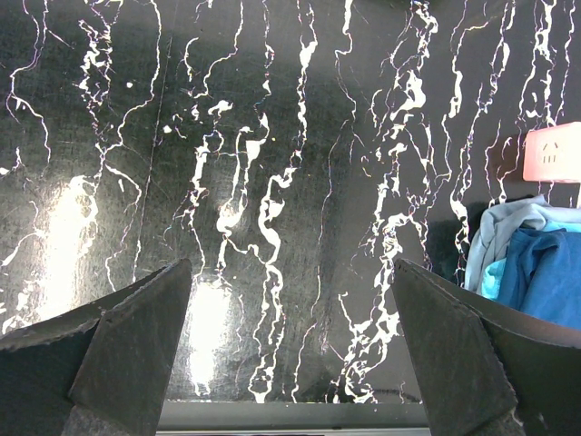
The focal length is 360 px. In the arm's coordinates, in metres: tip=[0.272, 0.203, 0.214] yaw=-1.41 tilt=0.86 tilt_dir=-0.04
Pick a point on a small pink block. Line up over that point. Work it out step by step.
Small pink block: at (554, 147)
Spot straight below the gripper: (246, 234)
Offset right in the image: about 0.336 m
Offset up in the image: about 0.090 m
Image right, in the arm's axes = (cos(yaw), sin(yaw)) = (cos(-1.41), sin(-1.41)) = (0.160, -0.987)
Image up, in the arm's axes = (-sin(yaw), cos(yaw)) = (0.987, 0.160)
Move = offset right * image right + offset up * image up = 0.336 * (0.160, -0.987) + 0.090 * (0.987, 0.160) = (0.143, -0.317) m
Goal = tip + move = (0.272, 0.203) + (0.143, -0.317) = (0.415, -0.114) m
Length of the move = sqrt(0.143^2 + (-0.317)^2) = 0.348 m
Already lined up (within 0.02 m)? 0.348 >= 0.02, so no
